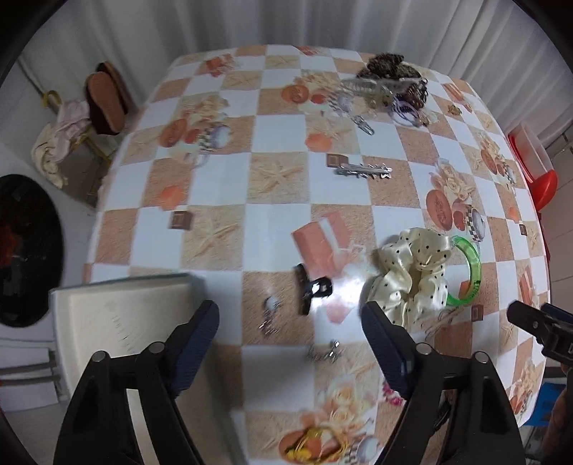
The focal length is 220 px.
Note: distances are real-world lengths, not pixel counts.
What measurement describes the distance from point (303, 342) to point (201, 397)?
11.1 cm

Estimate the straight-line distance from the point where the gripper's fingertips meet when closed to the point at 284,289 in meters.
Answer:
0.059

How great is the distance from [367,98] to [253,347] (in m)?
0.354

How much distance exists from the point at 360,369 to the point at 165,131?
0.361m

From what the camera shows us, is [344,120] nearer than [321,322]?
No

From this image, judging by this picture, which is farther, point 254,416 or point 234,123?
point 234,123

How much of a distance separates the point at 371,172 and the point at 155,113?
32.1cm

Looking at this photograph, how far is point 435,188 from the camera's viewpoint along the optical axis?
0.223 meters

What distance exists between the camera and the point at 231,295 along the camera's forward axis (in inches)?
7.35

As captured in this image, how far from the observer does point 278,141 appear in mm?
234

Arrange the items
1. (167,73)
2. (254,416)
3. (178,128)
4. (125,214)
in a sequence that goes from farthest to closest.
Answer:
(167,73)
(178,128)
(125,214)
(254,416)

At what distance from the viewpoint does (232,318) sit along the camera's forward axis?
7.13 inches

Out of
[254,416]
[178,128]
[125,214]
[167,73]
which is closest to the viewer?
[254,416]

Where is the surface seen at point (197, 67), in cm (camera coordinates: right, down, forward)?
(-17.2, -33.1, 28.8)

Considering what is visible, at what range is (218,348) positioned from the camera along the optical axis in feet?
0.568

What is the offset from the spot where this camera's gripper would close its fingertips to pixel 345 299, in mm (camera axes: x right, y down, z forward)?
(51, 15, 58)

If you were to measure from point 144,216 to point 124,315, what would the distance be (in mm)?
109

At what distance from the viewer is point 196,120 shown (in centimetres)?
24.3

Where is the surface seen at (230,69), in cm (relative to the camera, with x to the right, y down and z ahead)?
(-10.0, -30.0, 28.2)

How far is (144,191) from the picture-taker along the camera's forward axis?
21.1 cm

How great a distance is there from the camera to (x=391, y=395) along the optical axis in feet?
0.528

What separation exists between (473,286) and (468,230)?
69mm

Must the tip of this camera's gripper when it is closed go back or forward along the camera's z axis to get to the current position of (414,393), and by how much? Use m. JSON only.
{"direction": "back", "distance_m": 0.086}

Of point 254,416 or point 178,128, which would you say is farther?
point 178,128

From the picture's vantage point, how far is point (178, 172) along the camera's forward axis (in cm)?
21.9

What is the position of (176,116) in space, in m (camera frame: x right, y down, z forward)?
(-0.160, -0.181, 0.245)

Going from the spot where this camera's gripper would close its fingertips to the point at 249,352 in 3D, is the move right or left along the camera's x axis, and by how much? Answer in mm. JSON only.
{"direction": "left", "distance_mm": 34}
